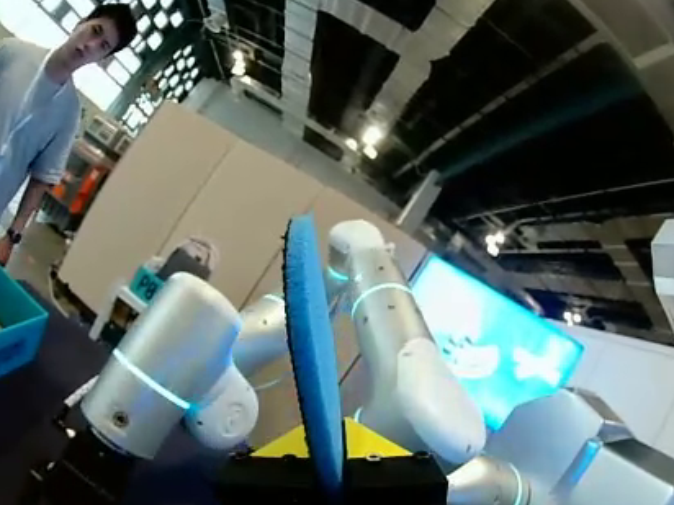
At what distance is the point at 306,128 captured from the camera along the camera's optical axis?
25.526 ft

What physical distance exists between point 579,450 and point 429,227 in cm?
791.5

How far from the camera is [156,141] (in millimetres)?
2368

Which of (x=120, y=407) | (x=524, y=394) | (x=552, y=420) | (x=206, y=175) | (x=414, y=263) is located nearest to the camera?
(x=120, y=407)

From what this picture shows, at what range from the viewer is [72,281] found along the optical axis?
2180 mm

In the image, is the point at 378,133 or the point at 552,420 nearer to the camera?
the point at 552,420

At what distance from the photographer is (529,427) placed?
43.5 centimetres

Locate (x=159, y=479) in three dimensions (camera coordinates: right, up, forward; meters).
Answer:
(-0.392, -0.485, 0.561)

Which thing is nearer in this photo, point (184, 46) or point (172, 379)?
point (172, 379)

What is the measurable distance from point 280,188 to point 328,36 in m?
4.348

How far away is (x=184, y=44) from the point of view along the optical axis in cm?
641.2

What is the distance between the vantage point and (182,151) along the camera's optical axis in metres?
2.372

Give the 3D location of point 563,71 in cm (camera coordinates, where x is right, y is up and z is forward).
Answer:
(294.9, 248.7, 338.0)

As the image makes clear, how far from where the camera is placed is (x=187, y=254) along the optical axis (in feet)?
5.929

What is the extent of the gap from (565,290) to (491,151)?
12.637ft

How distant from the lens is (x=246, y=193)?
232.1 cm

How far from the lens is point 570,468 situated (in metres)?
0.301

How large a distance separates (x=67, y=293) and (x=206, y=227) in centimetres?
139.5

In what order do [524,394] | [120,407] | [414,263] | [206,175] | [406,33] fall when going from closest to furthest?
[120,407] < [524,394] < [414,263] < [206,175] < [406,33]

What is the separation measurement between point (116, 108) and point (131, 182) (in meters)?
5.295

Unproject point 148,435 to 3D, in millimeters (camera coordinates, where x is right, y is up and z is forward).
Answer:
(-178, -166, 254)

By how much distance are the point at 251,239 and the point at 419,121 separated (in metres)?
5.071

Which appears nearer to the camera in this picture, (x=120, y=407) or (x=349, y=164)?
(x=120, y=407)
